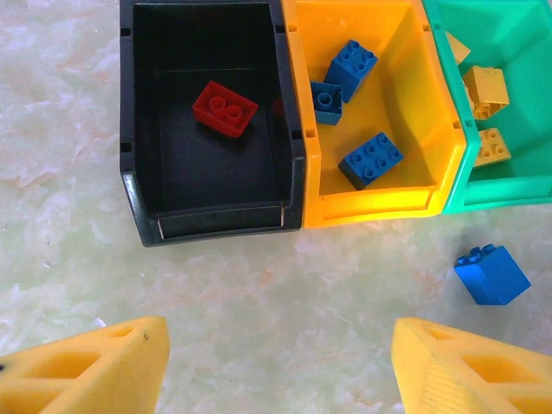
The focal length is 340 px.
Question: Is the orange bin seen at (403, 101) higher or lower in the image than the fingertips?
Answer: In the image, the orange bin seen at (403, 101) appears higher than the fingertips.

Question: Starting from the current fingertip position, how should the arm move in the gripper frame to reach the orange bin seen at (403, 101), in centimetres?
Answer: Shift 10.9 centimetres right, 0.7 centimetres up and 24.7 centimetres forward.

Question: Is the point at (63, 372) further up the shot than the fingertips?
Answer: No.

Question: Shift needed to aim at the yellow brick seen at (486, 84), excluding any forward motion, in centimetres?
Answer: Move 19.5 centimetres right and 1.8 centimetres up.

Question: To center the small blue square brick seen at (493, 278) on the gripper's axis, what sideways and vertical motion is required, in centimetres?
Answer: In the gripper's own frame, pointing the fingers straight at the small blue square brick seen at (493, 278) calls for a shift of 17.3 centimetres right and 11.1 centimetres down.

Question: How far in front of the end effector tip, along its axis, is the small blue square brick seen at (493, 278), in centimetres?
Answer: 14.5 centimetres.

